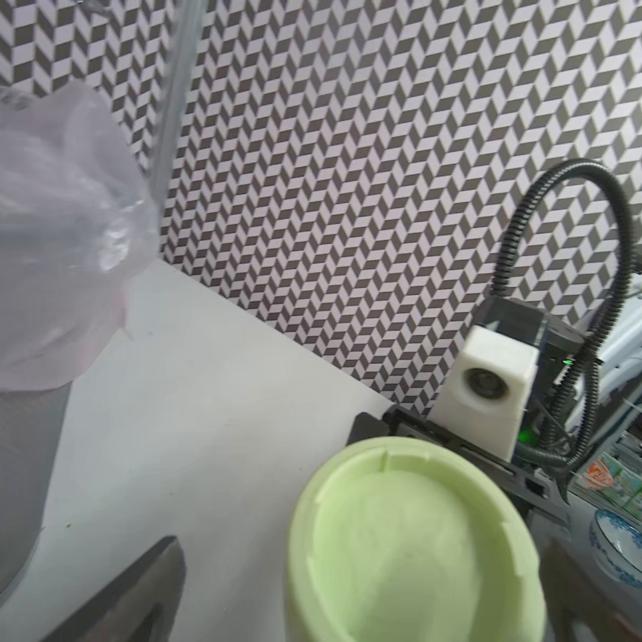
I'm trying to aim at the pale green lid at column 412, row 560 — tell me the sideways and up/down shift. 2.1 centimetres right; 1.4 centimetres down
